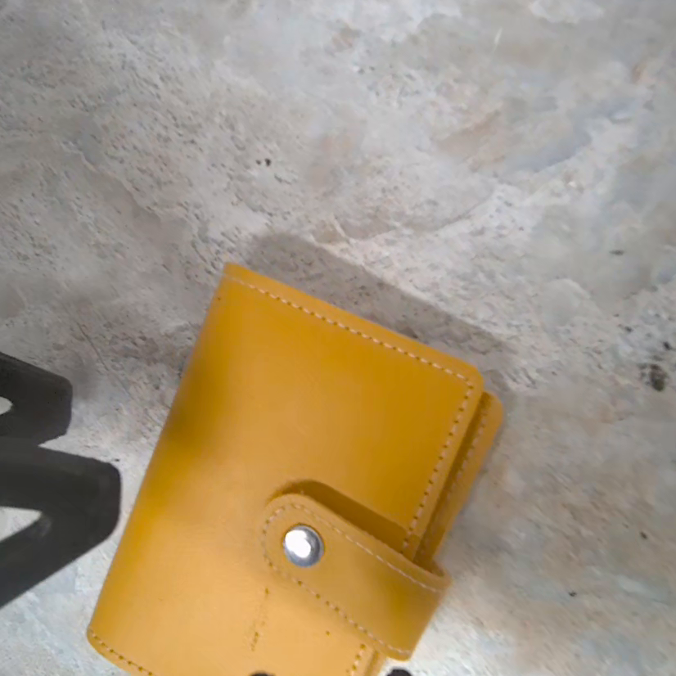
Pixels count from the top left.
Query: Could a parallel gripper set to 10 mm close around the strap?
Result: nope
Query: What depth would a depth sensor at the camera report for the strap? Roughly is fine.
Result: 131 mm from the camera.
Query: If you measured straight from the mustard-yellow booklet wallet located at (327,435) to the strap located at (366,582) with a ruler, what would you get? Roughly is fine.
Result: Just about 33 mm.
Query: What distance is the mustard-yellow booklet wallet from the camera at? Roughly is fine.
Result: Close to 135 mm.
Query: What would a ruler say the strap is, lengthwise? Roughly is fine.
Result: 45 mm, roughly.
